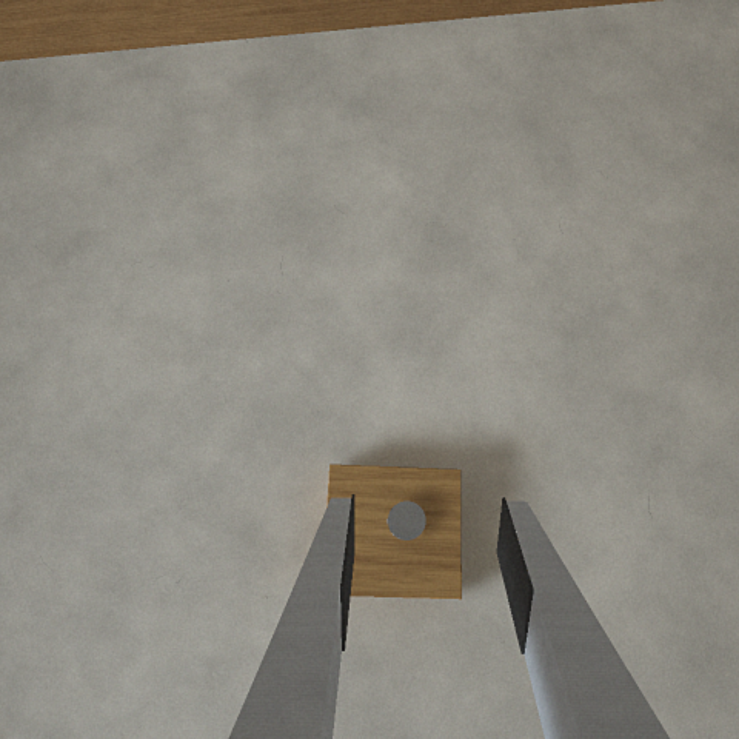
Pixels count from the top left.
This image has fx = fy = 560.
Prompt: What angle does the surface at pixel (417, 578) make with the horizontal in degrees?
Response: 0

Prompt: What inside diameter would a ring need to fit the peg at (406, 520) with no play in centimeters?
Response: 1.9

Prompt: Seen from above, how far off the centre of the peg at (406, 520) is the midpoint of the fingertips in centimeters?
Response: 0.9

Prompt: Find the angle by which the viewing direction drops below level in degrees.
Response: 73

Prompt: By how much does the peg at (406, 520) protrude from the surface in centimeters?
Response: 0.6

